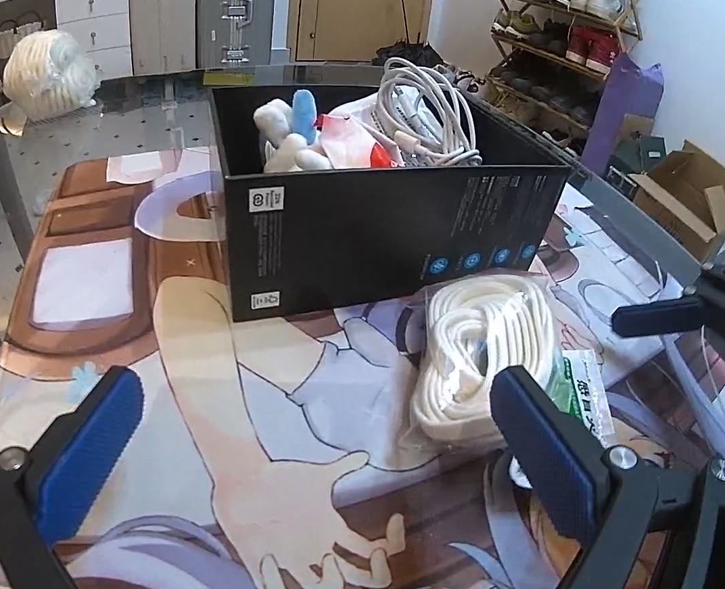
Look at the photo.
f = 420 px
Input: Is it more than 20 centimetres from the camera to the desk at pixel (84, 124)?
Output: Yep.
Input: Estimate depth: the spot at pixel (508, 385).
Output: About 11 centimetres.
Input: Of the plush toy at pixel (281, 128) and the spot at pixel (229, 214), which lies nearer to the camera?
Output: The spot at pixel (229, 214).
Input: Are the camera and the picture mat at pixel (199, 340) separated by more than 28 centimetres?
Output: Nope.
